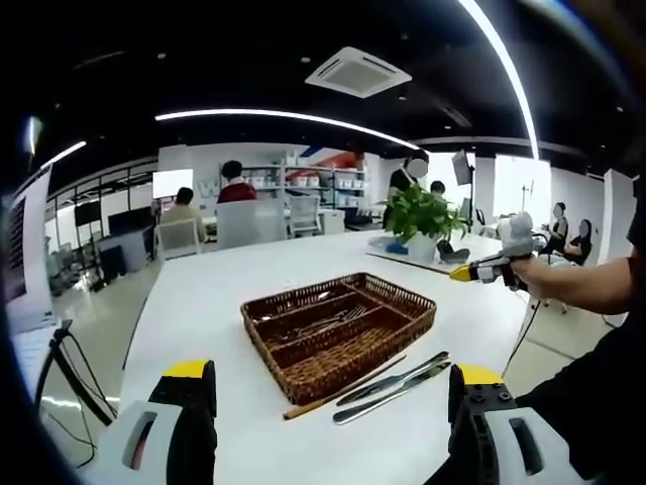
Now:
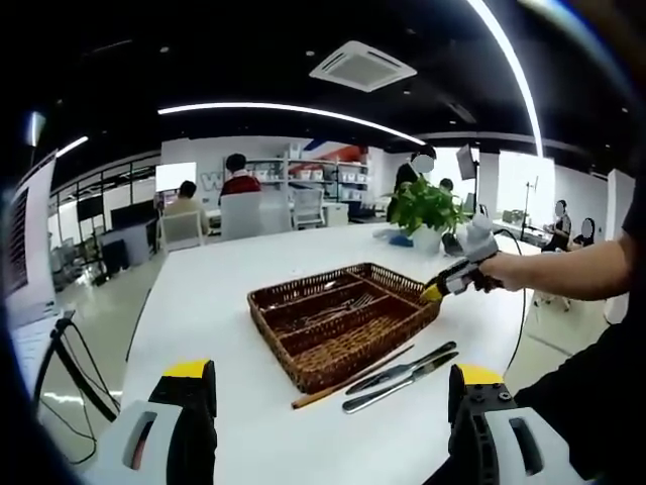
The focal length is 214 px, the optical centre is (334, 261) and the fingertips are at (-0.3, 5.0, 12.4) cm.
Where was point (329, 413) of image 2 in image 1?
[320, 424]
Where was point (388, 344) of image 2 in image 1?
[379, 356]
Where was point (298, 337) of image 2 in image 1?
[289, 350]
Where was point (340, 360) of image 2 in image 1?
[330, 373]
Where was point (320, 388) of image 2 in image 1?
[311, 400]
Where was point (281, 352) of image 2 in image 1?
[271, 364]
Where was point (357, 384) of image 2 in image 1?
[348, 396]
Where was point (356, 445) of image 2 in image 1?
[346, 455]
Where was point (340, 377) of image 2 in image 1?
[330, 389]
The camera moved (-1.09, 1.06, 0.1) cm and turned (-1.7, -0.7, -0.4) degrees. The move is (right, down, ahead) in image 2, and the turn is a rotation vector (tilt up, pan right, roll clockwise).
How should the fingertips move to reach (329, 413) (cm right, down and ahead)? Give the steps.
Same point in image 1: (320, 424)
Lens distortion: too large to triangulate
Depth ≈ 22.3 cm
Right of the camera ≈ -0.7 cm
Down from the camera ≈ 19.4 cm
From the fingertips = (right, down, depth) - fingertips = (-0.7, 19.4, 22.3) - (-0.3, 5.0, 12.4) = (-0.4, 14.4, 9.9) cm
If I closed now, would that point be between the fingertips? no
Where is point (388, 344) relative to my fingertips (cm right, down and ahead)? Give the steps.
Same point in image 1: (379, 356)
Lens distortion: small
With the camera's turn undone = (379, 356) rotated by (1.7, 0.7, 0.4) degrees = (381, 349)
Parallax in x = 381 - 388 = -7 px, too small to triangulate
Depth ≈ 31.8 cm
Right of the camera ≈ 8.5 cm
Down from the camera ≈ 13.2 cm
From the fingertips = (right, down, depth) - fingertips = (8.5, 13.2, 31.8) - (-0.3, 5.0, 12.4) = (8.8, 8.2, 19.4) cm
If I closed now, would that point be between the fingertips? no
